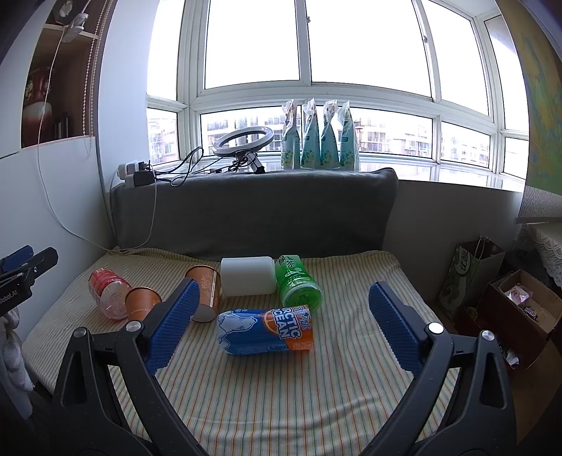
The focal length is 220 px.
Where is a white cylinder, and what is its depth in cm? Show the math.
Position in the image: (246, 276)
Edge pixels: (220, 277), (274, 275)
Span in the image = √((274 − 220)² + (277 − 275)²) = 54 px
Physical span ≈ 9.5 cm
Distance from the camera = focal length × physical span ÷ span in the image = 220 × 9.5 ÷ 54 = 38.7 cm
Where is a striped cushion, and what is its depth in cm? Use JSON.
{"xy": [326, 399], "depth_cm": 18.8}
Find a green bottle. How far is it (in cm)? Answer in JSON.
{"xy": [299, 288], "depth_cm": 31.5}
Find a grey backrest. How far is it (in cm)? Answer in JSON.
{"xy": [307, 214], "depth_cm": 52.3}
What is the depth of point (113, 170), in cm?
57.8
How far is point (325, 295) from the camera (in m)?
0.37
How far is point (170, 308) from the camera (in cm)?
7.9
